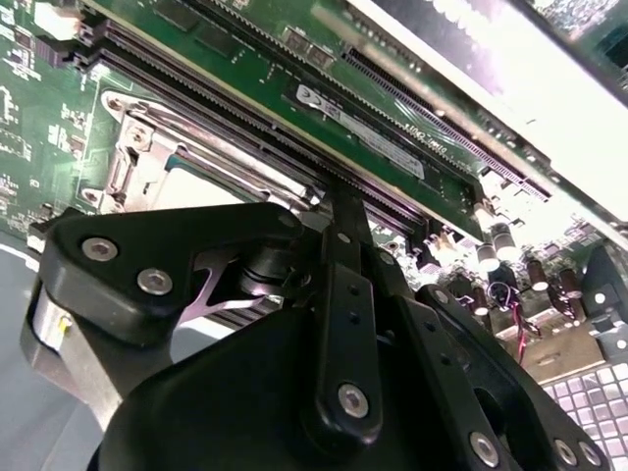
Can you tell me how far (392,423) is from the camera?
70 millimetres

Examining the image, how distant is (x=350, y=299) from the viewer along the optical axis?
8.6 centimetres

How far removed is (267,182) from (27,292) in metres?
0.15

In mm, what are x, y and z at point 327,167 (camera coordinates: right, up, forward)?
(6, 25, 150)

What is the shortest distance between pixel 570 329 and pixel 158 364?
178 millimetres

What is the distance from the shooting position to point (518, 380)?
0.305ft

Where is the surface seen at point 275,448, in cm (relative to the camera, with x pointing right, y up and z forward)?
(-0.6, -3.2, 5.8)

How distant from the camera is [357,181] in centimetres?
14.9

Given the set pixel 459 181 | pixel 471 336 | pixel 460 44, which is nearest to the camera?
pixel 460 44

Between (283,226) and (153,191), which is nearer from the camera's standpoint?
(283,226)

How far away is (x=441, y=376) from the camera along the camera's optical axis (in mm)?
76

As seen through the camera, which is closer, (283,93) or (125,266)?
(125,266)

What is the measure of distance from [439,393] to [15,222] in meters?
0.23

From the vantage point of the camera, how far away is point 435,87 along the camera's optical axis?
5.3cm

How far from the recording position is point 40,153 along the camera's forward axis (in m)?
0.17

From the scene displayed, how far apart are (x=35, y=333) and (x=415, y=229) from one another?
0.433 feet

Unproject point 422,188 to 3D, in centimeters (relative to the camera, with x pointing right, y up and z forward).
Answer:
(3.4, 1.4, 12.2)

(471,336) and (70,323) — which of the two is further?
(471,336)

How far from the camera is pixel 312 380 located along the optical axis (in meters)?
0.07

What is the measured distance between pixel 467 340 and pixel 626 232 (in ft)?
0.16

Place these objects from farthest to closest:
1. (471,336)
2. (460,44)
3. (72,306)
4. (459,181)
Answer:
1. (459,181)
2. (471,336)
3. (72,306)
4. (460,44)

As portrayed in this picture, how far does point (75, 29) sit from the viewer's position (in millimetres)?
110

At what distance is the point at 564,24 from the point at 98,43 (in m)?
0.14
